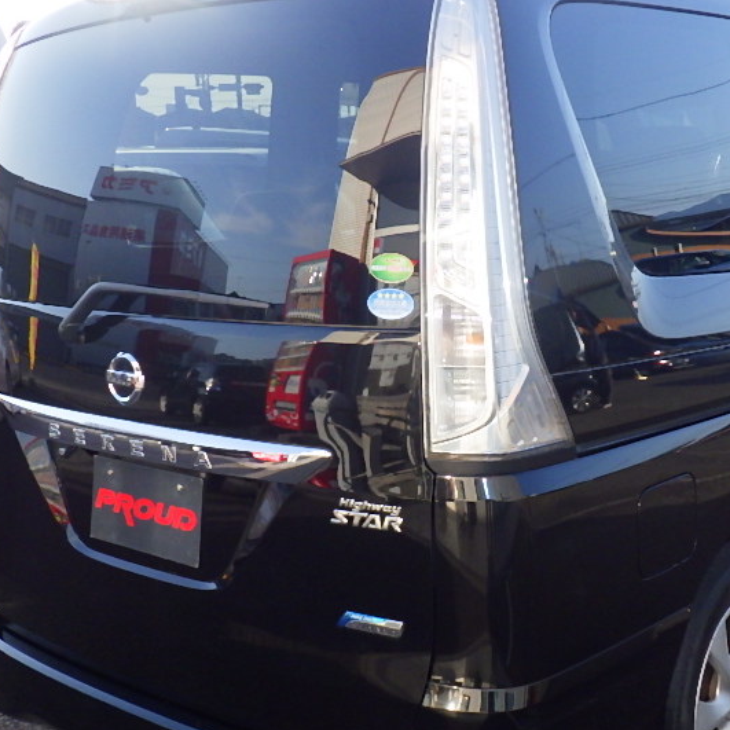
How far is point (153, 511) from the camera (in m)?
2.15
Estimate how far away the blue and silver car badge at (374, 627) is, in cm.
183.5
